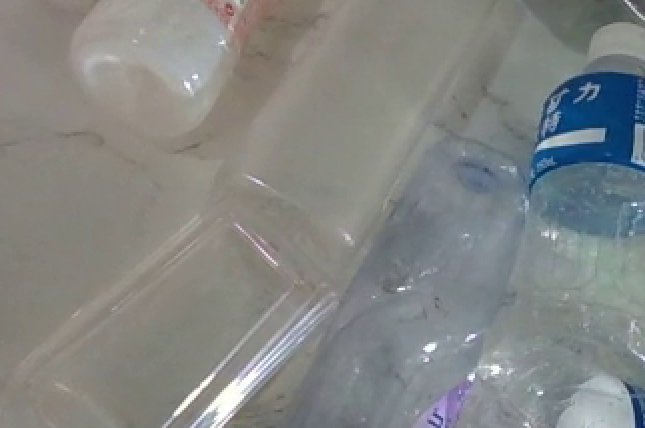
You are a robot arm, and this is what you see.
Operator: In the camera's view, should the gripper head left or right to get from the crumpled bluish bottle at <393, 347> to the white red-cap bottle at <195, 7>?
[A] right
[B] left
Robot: B
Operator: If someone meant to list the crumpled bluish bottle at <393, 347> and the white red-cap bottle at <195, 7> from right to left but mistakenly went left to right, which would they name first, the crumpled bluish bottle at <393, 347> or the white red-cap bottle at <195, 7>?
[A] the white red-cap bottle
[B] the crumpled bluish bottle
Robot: A
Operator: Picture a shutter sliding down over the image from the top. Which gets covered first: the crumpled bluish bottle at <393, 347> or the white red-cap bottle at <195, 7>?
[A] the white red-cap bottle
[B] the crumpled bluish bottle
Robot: A
